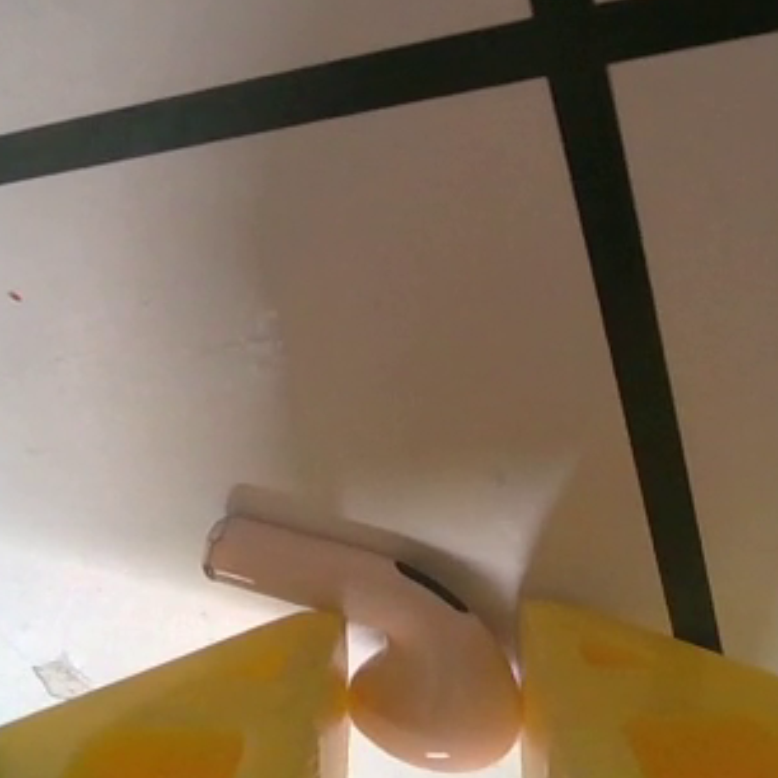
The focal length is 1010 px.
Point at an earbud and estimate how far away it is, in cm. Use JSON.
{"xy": [436, 700], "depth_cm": 9.2}
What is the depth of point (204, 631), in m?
0.11
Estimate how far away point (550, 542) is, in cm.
8.7
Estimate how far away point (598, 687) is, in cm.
7.3
